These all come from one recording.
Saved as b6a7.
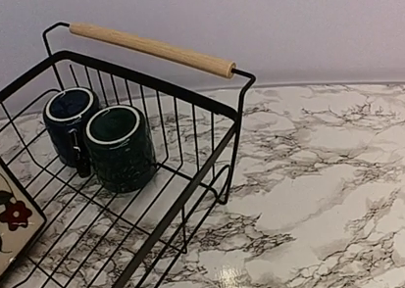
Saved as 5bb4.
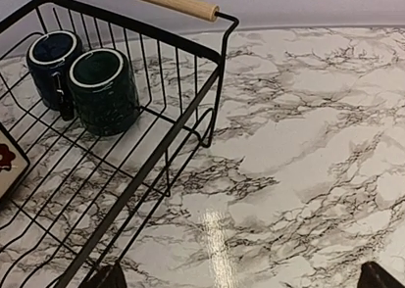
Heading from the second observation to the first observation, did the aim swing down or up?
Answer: up
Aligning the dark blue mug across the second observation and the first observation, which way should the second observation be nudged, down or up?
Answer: down
